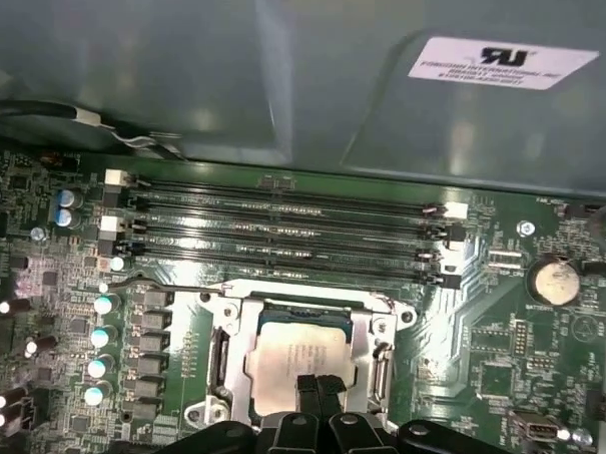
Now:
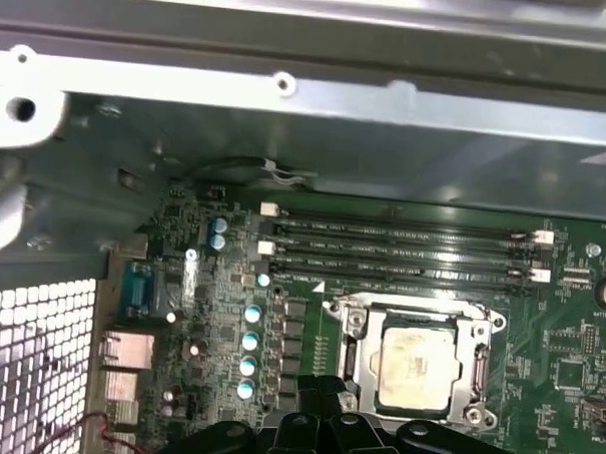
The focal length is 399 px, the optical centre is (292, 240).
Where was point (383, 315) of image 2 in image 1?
[259, 306]
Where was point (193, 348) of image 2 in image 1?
[31, 344]
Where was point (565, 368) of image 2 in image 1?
[490, 372]
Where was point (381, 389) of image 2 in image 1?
[257, 396]
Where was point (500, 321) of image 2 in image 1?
[409, 315]
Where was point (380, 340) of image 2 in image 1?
[255, 337]
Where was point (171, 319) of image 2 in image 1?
[4, 308]
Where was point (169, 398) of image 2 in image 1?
[2, 404]
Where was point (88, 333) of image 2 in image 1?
out of view
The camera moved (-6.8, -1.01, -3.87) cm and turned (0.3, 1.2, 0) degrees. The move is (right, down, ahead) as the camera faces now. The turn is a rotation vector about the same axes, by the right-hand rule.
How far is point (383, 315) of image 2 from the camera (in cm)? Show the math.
In image 1: (259, 306)
Lens distortion: small
Corrected for the turn = (259, 306) rotated by (-0.3, -1.2, 0) degrees = (251, 308)
Shift in x = 251 - 383 = -132 px
Pixels from centre = 251 - 292 = -41 px
Depth = (focal length * move right - pixels from centre * move ahead) / shift = (399 * (-6.8) - (-41) * (-3.87)) / (-132) = (-2713.2 - 158.67) / (-132) = -2871.87 / (-132) = 21.8 cm
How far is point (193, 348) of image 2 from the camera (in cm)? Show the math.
In image 1: (31, 344)
Lens distortion: small
Corrected for the turn = (31, 344) rotated by (-0.3, -1.2, 0) degrees = (19, 348)
Shift in x = 19 - 193 = -174 px
Pixels from centre = 19 - 292 = -273 px
Depth = (focal length * move right - pixels from centre * move ahead) / shift = (399 * (-6.8) - (-273) * (-3.87)) / (-174) = (-2713.2 - 1056.51) / (-174) = -3769.71 / (-174) = 21.7 cm
